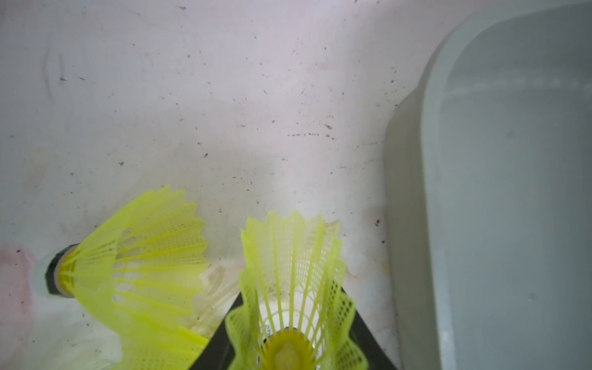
Q: Am I right that the spot at pixel (x=353, y=224) is closer to the camera than the box wall at (x=432, y=160), or not?
A: No
Q: Am I right that the spot at pixel (x=188, y=317) is closer to the camera than the spot at pixel (x=491, y=359), or not?
A: Yes
Q: Estimate the camera's range to the spot at pixel (x=379, y=220). Use millimeters.
A: It's 148 mm away.
